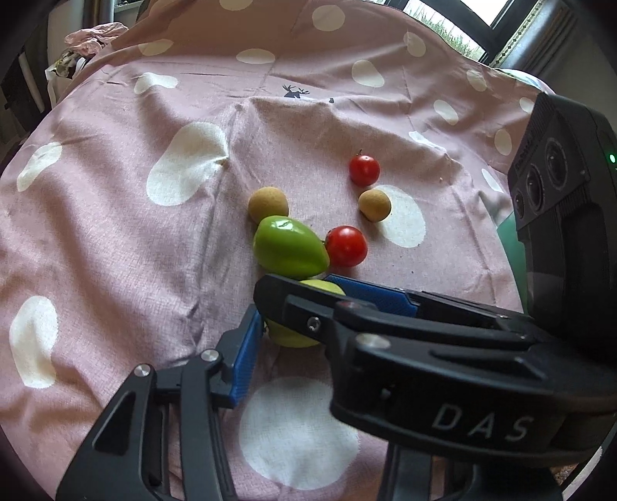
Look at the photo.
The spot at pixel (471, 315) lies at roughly 8.8 cm from the camera.
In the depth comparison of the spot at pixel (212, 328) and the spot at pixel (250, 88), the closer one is the spot at pixel (212, 328).
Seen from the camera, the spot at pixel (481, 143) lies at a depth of 40.0 cm.
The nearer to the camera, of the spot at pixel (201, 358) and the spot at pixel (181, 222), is the spot at pixel (201, 358).
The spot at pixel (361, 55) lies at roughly 31.8 cm from the camera.
